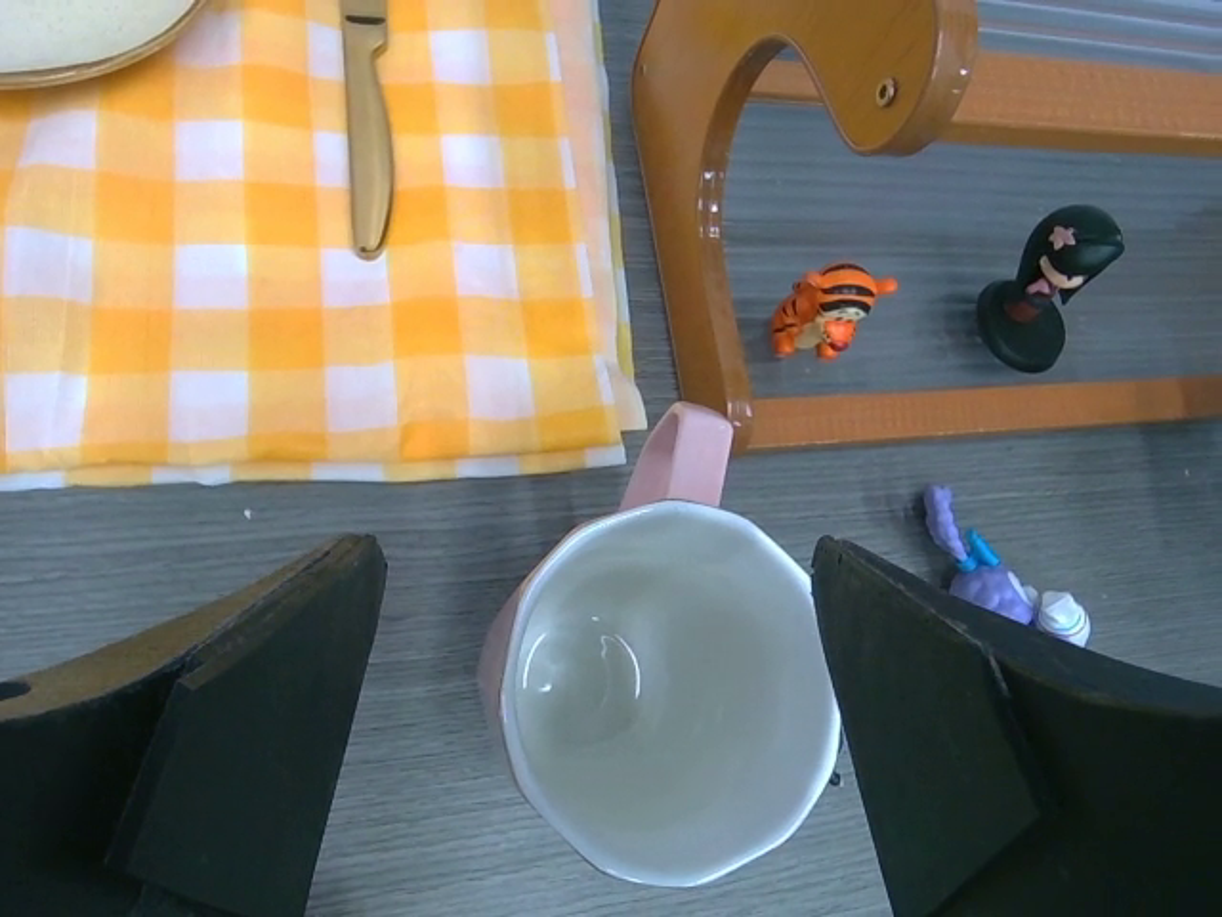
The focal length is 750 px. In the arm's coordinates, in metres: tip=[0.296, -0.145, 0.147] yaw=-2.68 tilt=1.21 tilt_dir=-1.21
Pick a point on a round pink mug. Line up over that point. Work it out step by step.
Round pink mug: pixel (655, 682)
Where the gripper would land: (574, 572)
Offset right in the image: about 0.048 m
Offset up in the image: about -0.020 m
Image right, in the arm's axes = (cos(yaw), sin(yaw)) = (cos(-2.68), sin(-2.68)) = (-0.895, -0.445)
Image up, in the arm's axes = (-sin(yaw), cos(yaw)) = (0.445, -0.895)
Move = offset right * image right + offset up * image up = 0.048 * (-0.895, -0.445) + (-0.020) * (0.445, -0.895) = (-0.052, -0.003) m
Target = tip + move = (0.296, -0.145) + (-0.052, -0.003) = (0.244, -0.148) m
Length of the move = sqrt((-0.052)^2 + (-0.003)^2) = 0.052 m
Already lined up (within 0.02 m)? 0.052 >= 0.02, so no
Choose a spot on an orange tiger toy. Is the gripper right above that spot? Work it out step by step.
Orange tiger toy: pixel (825, 306)
Where the gripper would land: (574, 572)
Offset right in the image: about 0.100 m
Offset up in the image: about 0.107 m
Image right, in the arm's axes = (cos(yaw), sin(yaw)) = (cos(-2.68), sin(-2.68)) = (-0.895, -0.445)
Image up, in the arm's axes = (-sin(yaw), cos(yaw)) = (0.445, -0.895)
Move = offset right * image right + offset up * image up = 0.100 * (-0.895, -0.445) + 0.107 * (0.445, -0.895) = (-0.042, -0.140) m
Target = tip + move = (0.296, -0.145) + (-0.042, -0.140) = (0.254, -0.285) m
Length of the move = sqrt((-0.042)^2 + (-0.140)^2) = 0.146 m
Lined up (within 0.02 m)? 0.146 >= 0.02, so no
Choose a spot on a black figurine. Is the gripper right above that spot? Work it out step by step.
Black figurine: pixel (1075, 239)
Where the gripper would land: (574, 572)
Offset right in the image: about 0.209 m
Offset up in the image: about 0.145 m
Image right, in the arm's axes = (cos(yaw), sin(yaw)) = (cos(-2.68), sin(-2.68)) = (-0.895, -0.445)
Image up, in the arm's axes = (-sin(yaw), cos(yaw)) = (0.445, -0.895)
Move = offset right * image right + offset up * image up = 0.209 * (-0.895, -0.445) + 0.145 * (0.445, -0.895) = (-0.123, -0.223) m
Target = tip + move = (0.296, -0.145) + (-0.123, -0.223) = (0.173, -0.368) m
Length of the move = sqrt((-0.123)^2 + (-0.223)^2) = 0.255 m
Lined up (within 0.02 m)? 0.255 >= 0.02, so no
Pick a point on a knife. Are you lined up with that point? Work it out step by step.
Knife: pixel (371, 153)
Where the gripper would land: (574, 572)
Offset right in the image: about -0.064 m
Offset up in the image: about 0.183 m
Image right, in the arm's axes = (cos(yaw), sin(yaw)) = (cos(-2.68), sin(-2.68)) = (-0.895, -0.445)
Image up, in the arm's axes = (-sin(yaw), cos(yaw)) = (0.445, -0.895)
Move = offset right * image right + offset up * image up = -0.064 * (-0.895, -0.445) + 0.183 * (0.445, -0.895) = (0.139, -0.135) m
Target = tip + move = (0.296, -0.145) + (0.139, -0.135) = (0.435, -0.280) m
Length of the move = sqrt(0.139^2 + (-0.135)^2) = 0.194 m
Lined up (within 0.02 m)? 0.194 >= 0.02, so no
